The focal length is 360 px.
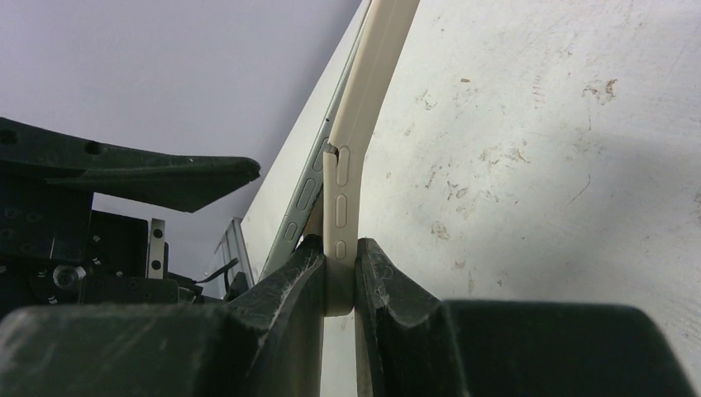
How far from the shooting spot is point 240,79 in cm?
64.8

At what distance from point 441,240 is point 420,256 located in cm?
2.2

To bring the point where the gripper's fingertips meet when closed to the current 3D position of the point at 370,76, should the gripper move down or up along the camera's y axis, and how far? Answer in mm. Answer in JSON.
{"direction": "up", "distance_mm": 54}

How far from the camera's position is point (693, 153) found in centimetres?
16.1

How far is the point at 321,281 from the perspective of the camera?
0.360 feet

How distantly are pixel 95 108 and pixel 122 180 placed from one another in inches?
20.59

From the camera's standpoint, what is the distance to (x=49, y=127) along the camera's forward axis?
1.879 feet

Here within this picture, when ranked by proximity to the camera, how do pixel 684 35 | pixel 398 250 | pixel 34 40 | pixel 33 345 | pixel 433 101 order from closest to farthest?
pixel 33 345, pixel 684 35, pixel 398 250, pixel 433 101, pixel 34 40

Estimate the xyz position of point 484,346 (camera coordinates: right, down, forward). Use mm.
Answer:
(12, 13, 31)

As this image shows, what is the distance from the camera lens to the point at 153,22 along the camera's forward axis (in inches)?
22.49

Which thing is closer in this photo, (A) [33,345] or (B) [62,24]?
(A) [33,345]

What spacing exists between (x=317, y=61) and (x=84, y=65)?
0.381 m

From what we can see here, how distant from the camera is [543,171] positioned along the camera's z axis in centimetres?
21.8

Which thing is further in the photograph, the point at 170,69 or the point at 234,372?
the point at 170,69

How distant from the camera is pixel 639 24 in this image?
0.674 feet

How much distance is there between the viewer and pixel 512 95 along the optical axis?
0.263 m

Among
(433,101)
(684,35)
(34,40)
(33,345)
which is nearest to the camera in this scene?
(33,345)

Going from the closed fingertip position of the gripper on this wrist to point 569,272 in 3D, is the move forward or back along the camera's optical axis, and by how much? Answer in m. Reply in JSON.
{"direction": "forward", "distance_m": 0.035}

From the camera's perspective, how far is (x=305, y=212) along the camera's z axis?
0.438 feet

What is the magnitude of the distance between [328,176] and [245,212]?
665mm

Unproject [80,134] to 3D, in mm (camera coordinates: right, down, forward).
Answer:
(-445, -106, 591)

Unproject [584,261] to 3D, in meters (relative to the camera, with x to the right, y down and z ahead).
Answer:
(0.120, 0.032, 0.180)

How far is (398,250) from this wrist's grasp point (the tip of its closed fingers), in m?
0.158

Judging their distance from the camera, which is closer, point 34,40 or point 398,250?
point 398,250

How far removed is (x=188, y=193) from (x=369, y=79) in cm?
13.9

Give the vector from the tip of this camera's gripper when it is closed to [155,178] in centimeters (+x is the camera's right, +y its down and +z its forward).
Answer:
(-9.5, -2.8, 3.3)

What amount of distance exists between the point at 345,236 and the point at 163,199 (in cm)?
13.7
